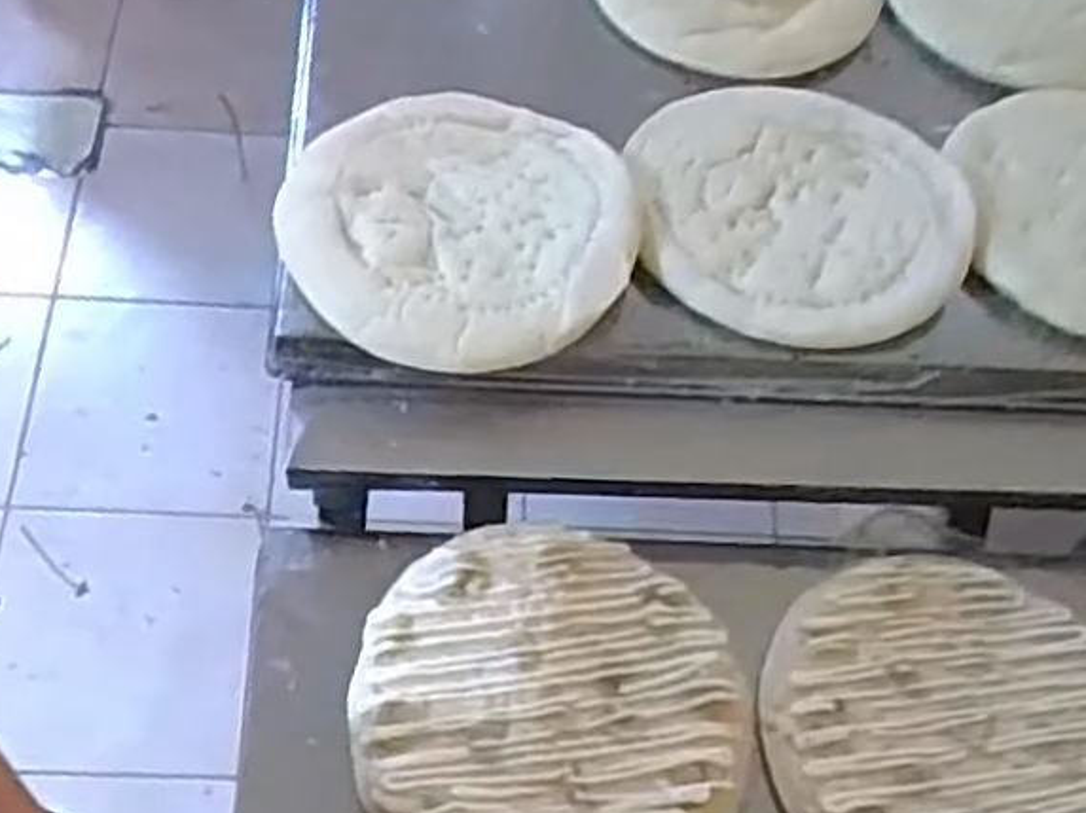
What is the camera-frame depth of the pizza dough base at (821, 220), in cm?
76.2
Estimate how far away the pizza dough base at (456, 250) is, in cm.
72.5
